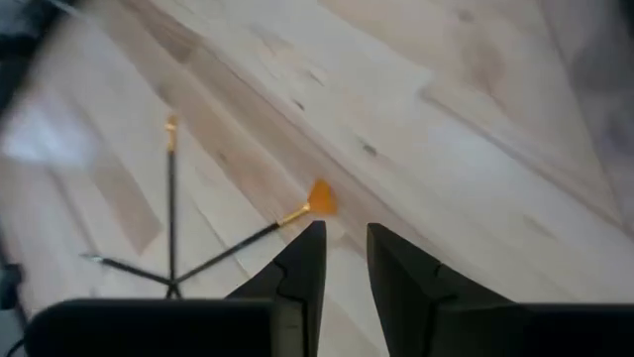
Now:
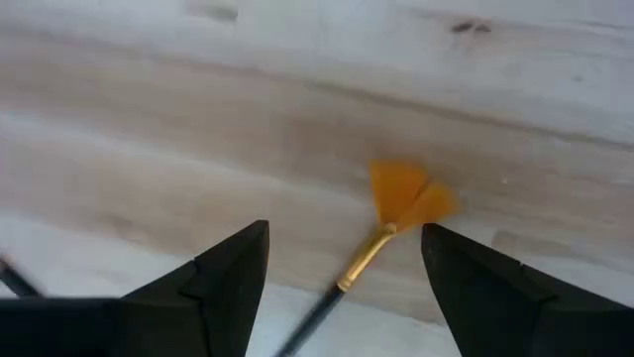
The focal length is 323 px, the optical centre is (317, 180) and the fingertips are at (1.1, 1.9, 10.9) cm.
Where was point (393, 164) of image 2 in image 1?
[322, 183]
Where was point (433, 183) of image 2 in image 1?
[332, 197]
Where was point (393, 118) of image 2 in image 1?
[331, 167]
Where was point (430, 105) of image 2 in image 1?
[345, 169]
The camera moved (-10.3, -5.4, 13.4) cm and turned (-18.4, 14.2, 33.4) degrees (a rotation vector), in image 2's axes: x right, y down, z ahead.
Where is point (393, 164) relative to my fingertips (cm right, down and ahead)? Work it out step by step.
In image 1: (322, 183)
Lens distortion: small
Corrected for the turn = (322, 183) rotated by (18.4, -14.2, -33.4) degrees = (212, 101)
Disparity in x = 212 - 393 = -181 px
Pixels from centre = 212 - 317 = -105 px
Depth = (focal length · move right - pixels from centre · move ahead) / disparity = (323 · (-10.3) - (-105) · 13.4) / (-181) = (-3326.9 - (-1407)) / (-181) = -1919.9 / (-181) = 10.6 cm
Right of the camera = (x - centre x) · depth / focal length = (393 - 317) · 10.6 / 323 = 2.5 cm
Down from the camera = (y - centre y) · depth / focal length = (164 - 180) · 10.6 / 323 = -0.5 cm
From the fingertips = (right, down, depth) - fingertips = (2.5, -0.5, 10.6) - (1.1, 1.9, 10.9) = (1.4, -2.4, -0.3) cm
Would closing now pinch that exact spot? no
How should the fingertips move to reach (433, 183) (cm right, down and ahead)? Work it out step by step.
In image 1: (332, 197)
Lens distortion: small
Corrected for the turn = (332, 197) rotated by (18.4, -14.2, -33.4) degrees = (230, 108)
Disparity in x = 230 - 433 = -203 px
Pixels from centre = 230 - 317 = -87 px
Depth = (focal length · move right - pixels from centre · move ahead) / disparity = (323 · (-10.3) - (-87) · 13.4) / (-203) = (-3326.9 - (-1165.8)) / (-203) = -2161.1 / (-203) = 10.6 cm
Right of the camera = (x - centre x) · depth / focal length = (433 - 317) · 10.6 / 323 = 3.8 cm
Down from the camera = (y - centre y) · depth / focal length = (183 - 180) · 10.6 / 323 = 0.1 cm
From the fingertips = (right, down, depth) - fingertips = (3.8, 0.1, 10.6) - (1.1, 1.9, 10.9) = (2.7, -1.8, -0.3) cm
Would closing now pinch that exact spot? maybe
